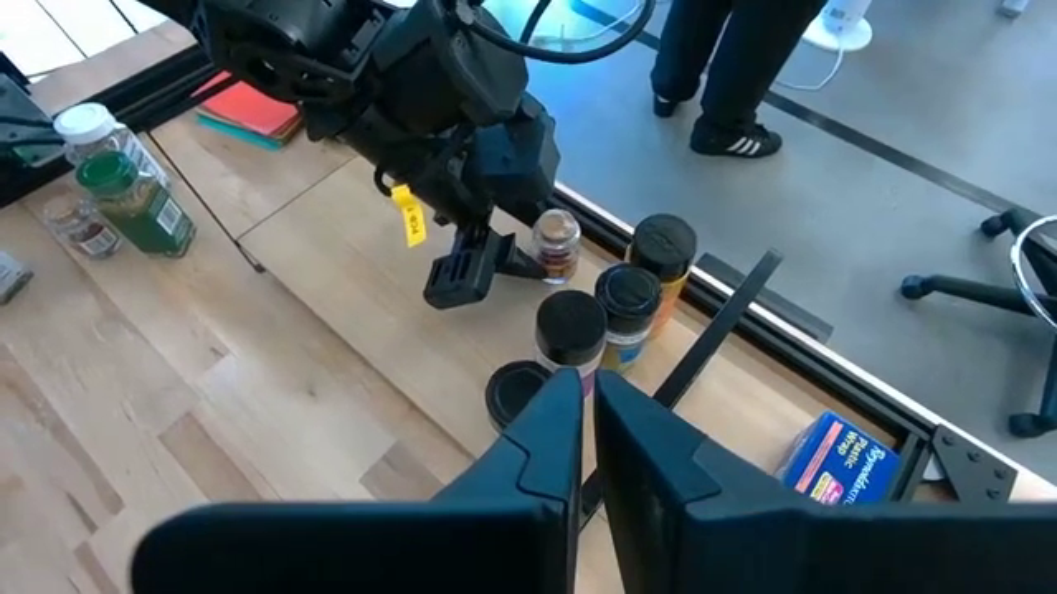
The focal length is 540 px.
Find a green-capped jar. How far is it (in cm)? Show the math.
Pixel: (137, 205)
Opposite edges: (115, 225), (159, 182)
Apparent span = √((159 - 115)² + (225 - 182)²) = 62 px
True span ≈ 5.5 cm
Depth = focal length × true span / apparent span = 540 × 5.5 / 62 = 47.9 cm
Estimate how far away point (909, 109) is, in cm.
185.1
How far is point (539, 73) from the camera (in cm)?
196.1
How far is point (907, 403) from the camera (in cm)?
46.5
